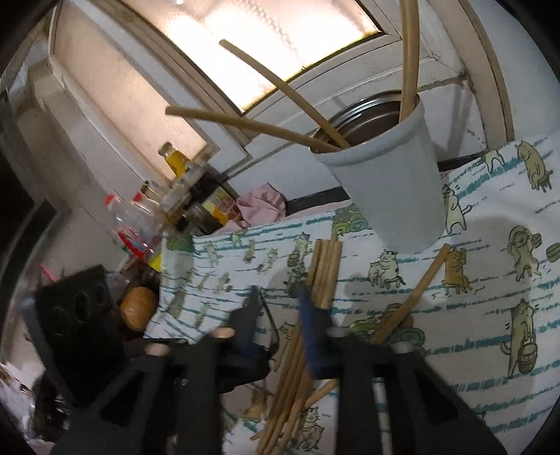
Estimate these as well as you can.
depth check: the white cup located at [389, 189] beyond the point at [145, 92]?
No.
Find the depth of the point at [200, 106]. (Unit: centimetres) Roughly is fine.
29 cm.
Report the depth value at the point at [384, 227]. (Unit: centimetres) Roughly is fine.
15 cm.
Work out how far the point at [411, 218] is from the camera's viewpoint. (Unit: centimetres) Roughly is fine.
13 cm.
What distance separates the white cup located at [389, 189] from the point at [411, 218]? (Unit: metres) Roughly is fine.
0.03 m.
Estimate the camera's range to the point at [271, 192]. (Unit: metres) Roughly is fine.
0.38 m.
